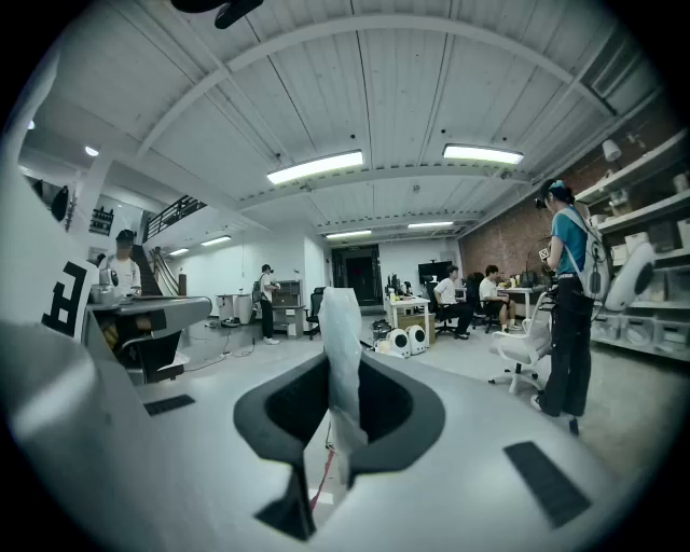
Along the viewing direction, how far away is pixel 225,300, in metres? 3.573 metres
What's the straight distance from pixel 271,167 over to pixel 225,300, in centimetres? 336.8 centimetres
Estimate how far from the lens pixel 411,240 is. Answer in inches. 197.8 inches
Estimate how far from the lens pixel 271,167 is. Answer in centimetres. 202.4 centimetres
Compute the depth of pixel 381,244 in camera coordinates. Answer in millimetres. 5160 millimetres
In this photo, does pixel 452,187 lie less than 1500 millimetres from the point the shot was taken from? no
